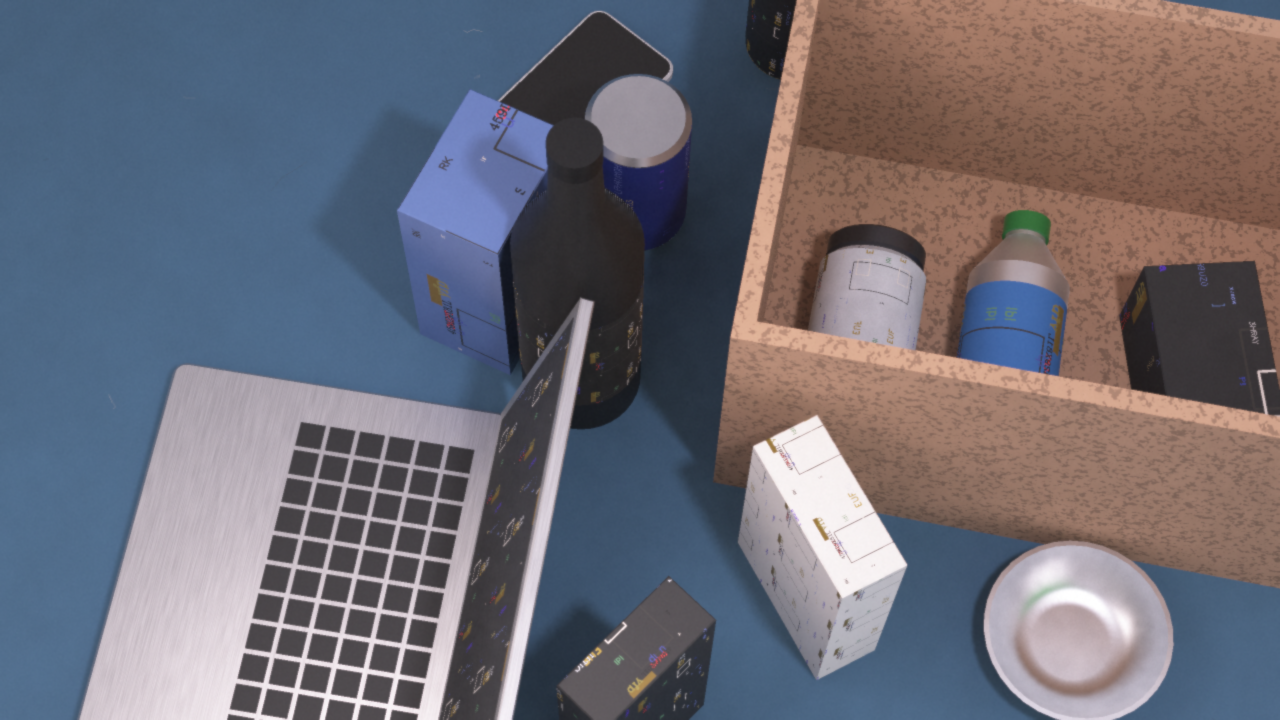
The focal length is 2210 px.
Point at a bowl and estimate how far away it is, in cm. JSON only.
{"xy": [1078, 631], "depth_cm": 134.9}
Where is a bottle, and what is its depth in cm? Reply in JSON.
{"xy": [577, 263], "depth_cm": 121.2}
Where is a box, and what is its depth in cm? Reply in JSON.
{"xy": [818, 547], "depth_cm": 120.0}
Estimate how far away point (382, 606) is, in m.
1.340
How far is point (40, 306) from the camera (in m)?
1.433
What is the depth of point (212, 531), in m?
1.360
